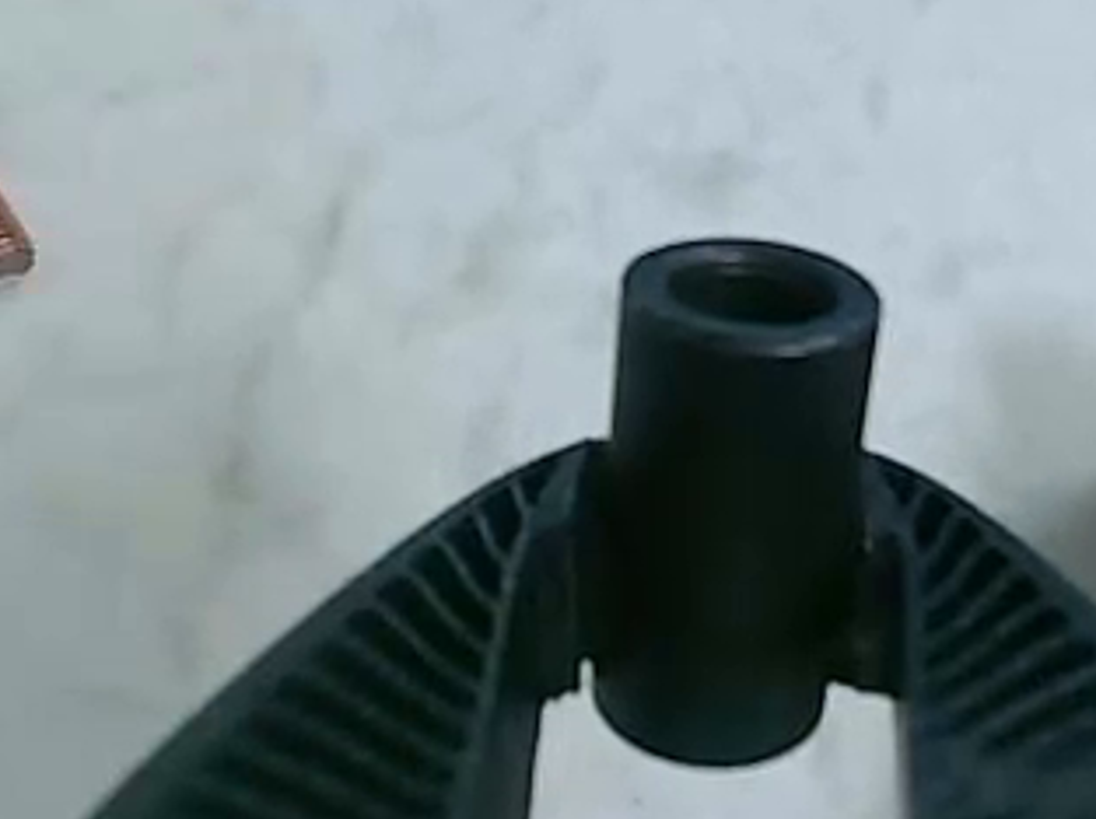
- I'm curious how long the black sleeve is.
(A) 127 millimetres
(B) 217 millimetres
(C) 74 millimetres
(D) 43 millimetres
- (D)
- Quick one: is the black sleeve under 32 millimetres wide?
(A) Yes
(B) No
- (A)
